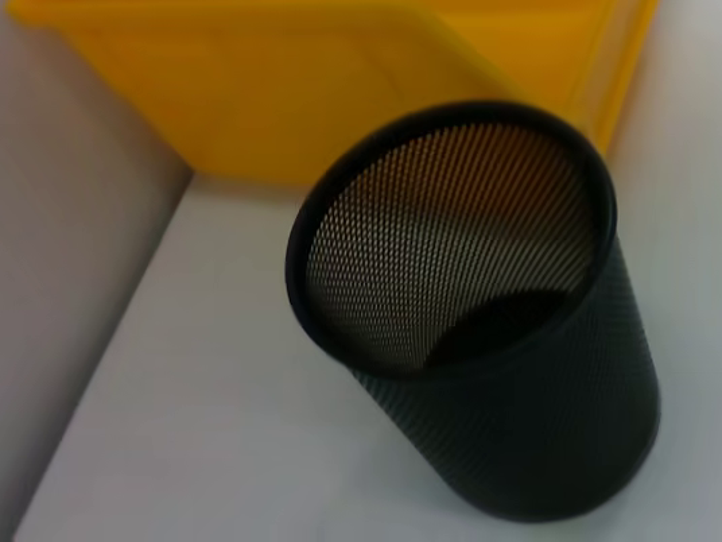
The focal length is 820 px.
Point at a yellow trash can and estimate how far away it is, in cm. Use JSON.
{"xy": [270, 26], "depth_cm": 26.9}
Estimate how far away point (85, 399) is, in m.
0.35
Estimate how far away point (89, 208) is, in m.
0.36
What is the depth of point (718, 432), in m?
0.25
